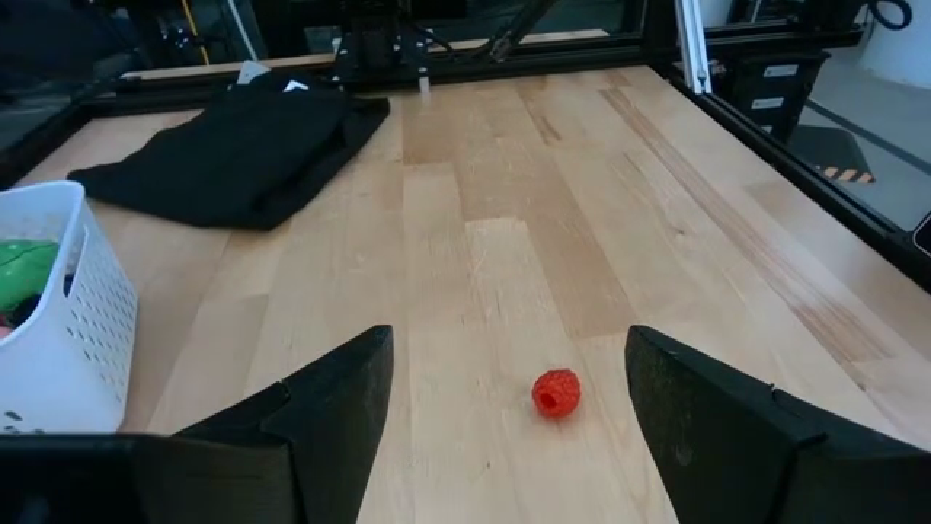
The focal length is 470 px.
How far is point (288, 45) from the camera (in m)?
0.862
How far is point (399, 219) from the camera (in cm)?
38.2
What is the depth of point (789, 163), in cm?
41.3
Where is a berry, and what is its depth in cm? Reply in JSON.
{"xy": [554, 393], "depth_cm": 23.1}
